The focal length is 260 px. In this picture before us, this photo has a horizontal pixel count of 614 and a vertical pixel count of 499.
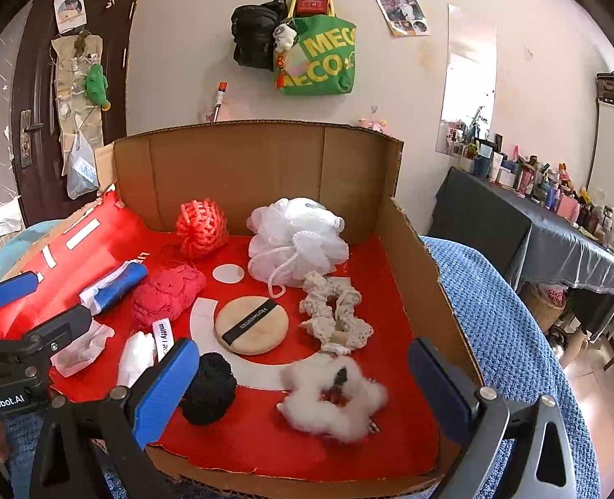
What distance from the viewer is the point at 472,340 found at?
182 millimetres

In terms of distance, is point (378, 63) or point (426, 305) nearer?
point (426, 305)

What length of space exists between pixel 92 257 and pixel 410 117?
1235 millimetres

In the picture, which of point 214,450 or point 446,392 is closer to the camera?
point 446,392

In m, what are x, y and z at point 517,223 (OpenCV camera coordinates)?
(0.630, -0.093, 0.563)

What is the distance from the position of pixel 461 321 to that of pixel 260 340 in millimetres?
183

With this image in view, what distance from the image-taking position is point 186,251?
234 mm

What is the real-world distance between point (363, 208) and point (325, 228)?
0.081 m

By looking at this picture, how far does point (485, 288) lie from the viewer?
0.818 ft

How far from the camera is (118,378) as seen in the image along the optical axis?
0.369ft

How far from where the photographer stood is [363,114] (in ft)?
3.347

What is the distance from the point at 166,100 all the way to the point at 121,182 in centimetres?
117.1

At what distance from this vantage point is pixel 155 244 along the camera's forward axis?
0.909 feet

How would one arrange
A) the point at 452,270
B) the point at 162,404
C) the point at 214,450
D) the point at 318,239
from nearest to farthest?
the point at 162,404
the point at 214,450
the point at 318,239
the point at 452,270

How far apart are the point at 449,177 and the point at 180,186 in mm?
1177

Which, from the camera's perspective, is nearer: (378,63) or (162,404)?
(162,404)

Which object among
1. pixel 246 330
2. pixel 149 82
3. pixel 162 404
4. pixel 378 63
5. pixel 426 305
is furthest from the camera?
pixel 149 82

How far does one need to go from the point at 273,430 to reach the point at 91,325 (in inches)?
6.79

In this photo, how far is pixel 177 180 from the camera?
0.884ft

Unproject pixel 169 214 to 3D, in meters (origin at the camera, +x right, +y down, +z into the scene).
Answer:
(-0.177, -0.048, 0.292)

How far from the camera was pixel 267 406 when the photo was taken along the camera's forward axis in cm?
12.7

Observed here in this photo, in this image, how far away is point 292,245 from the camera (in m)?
0.214

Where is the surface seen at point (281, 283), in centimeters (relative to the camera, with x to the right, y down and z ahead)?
(-2.2, 2.9, 21.5)
